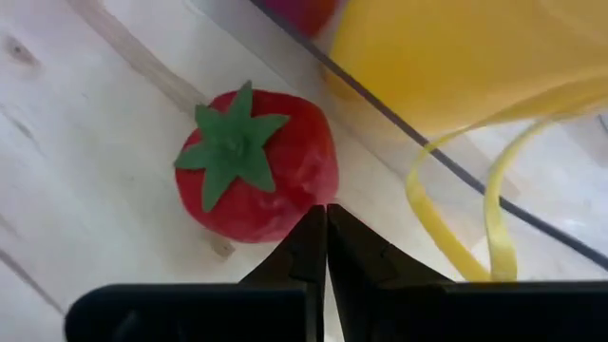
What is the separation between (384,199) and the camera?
0.559 feet

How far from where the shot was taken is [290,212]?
11.1 cm

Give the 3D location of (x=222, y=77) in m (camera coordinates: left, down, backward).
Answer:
(0.043, -0.050, -0.167)

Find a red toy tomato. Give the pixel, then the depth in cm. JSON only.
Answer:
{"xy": [256, 161], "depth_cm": 10.6}

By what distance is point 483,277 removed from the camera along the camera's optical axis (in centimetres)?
17.2

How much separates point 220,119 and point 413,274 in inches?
3.24

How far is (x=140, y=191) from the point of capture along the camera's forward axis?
0.539ft

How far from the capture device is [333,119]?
169mm

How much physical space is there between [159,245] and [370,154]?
12.4 centimetres

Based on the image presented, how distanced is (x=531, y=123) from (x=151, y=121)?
0.21 meters

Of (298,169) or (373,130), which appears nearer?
(298,169)

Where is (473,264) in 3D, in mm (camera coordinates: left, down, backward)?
(-96, 53, -172)

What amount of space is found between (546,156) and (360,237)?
0.16 meters

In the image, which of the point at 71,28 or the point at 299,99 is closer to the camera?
the point at 299,99

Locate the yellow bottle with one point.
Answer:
(456, 58)

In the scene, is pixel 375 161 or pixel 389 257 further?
pixel 375 161

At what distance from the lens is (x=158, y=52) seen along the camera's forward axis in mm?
166

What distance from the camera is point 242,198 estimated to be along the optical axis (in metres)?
0.11

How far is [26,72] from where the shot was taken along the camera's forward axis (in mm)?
162
